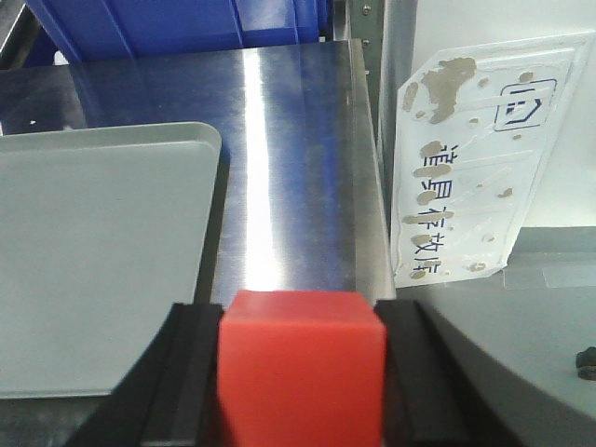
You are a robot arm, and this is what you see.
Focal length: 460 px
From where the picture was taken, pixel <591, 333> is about 105.5 centimetres away.
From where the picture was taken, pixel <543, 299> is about 112.9 centimetres away.
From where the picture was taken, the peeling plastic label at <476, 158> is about 88.4 centimetres away.
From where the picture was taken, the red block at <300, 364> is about 9.1 centimetres away.
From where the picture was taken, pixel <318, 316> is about 9.7 centimetres away.
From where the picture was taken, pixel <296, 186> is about 38.1 centimetres away.
